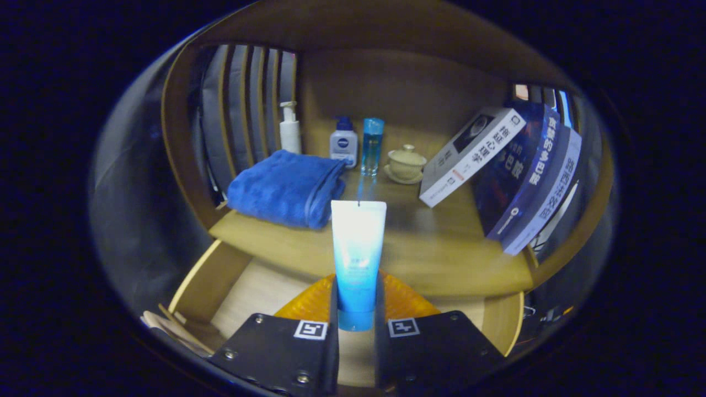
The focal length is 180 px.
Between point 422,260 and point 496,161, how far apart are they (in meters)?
0.259

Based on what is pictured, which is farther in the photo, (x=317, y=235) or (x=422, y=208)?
(x=422, y=208)

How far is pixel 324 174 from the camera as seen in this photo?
10.56 inches

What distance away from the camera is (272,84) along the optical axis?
25.7 centimetres

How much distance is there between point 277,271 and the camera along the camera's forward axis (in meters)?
0.304

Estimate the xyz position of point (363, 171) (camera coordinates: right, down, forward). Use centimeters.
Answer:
(1.3, -8.8, 40.0)

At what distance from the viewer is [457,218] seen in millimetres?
289

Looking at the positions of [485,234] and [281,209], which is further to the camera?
[485,234]

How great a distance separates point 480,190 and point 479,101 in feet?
0.823

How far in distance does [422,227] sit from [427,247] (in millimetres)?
44

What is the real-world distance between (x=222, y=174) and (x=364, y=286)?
2.185 feet

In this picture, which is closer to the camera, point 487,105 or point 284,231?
point 284,231

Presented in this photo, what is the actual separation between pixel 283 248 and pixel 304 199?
0.080m

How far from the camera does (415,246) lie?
23.6 centimetres

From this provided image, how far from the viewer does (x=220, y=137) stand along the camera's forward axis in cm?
42.2

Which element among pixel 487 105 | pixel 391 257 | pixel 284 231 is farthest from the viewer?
pixel 487 105

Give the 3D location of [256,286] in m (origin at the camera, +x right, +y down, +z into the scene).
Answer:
(-0.192, 0.174, 0.269)

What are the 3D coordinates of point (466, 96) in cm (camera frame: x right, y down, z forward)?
(25.1, -29.2, 28.3)

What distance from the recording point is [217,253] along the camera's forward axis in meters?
0.220

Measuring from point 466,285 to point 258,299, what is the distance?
33.5 centimetres

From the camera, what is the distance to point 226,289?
0.776 ft

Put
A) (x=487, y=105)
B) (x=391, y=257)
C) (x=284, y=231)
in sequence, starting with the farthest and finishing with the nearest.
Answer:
(x=487, y=105) → (x=284, y=231) → (x=391, y=257)

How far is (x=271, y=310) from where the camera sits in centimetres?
23.4
